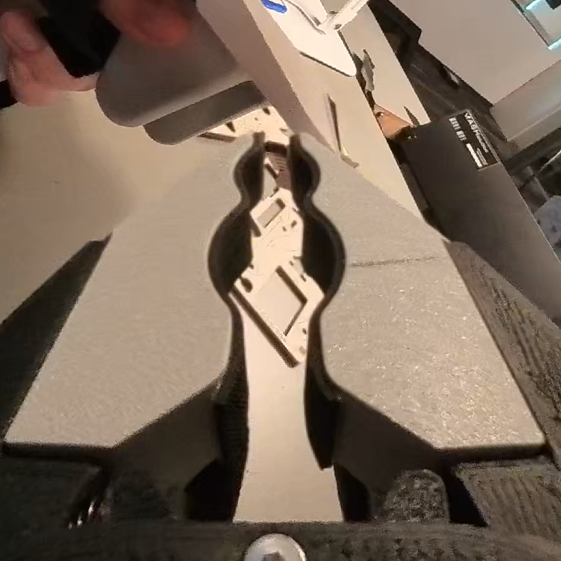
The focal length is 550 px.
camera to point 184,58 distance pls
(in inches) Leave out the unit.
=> 6.2
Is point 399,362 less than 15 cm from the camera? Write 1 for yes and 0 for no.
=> 1
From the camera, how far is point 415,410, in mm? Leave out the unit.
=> 72
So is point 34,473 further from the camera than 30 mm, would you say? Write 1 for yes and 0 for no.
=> 1
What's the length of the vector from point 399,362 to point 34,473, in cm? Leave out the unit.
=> 4.6
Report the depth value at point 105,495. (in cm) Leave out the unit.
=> 6.6
